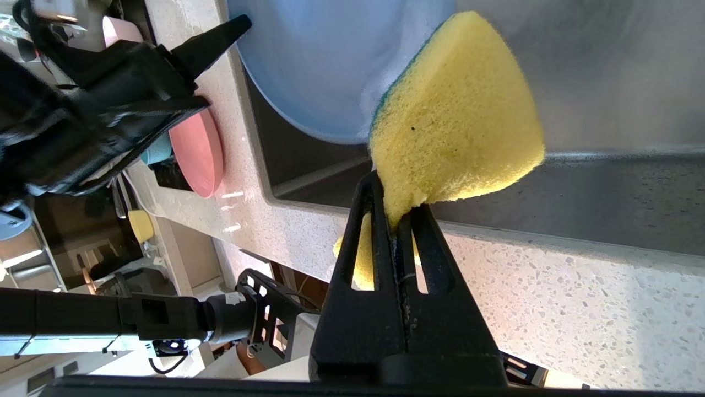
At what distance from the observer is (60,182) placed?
283mm

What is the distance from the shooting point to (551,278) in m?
0.244

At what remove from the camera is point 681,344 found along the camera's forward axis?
0.654ft

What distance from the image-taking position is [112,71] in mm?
263

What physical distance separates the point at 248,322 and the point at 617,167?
2.024ft

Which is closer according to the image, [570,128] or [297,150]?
[570,128]

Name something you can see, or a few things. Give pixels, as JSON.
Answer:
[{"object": "sponge", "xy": [457, 114]}]

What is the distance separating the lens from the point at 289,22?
301 millimetres

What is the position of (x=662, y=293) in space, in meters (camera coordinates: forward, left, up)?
(0.199, -0.176, -0.053)

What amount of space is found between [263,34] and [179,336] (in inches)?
18.73

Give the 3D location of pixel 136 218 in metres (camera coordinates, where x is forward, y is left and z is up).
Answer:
(1.300, 0.798, -0.064)

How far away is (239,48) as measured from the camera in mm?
322

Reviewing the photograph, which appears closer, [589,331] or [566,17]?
[589,331]

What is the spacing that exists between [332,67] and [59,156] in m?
0.227

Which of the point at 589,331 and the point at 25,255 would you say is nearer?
the point at 589,331

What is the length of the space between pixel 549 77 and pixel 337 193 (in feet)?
0.964

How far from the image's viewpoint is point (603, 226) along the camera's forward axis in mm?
247

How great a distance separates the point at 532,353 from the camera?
10.69 inches
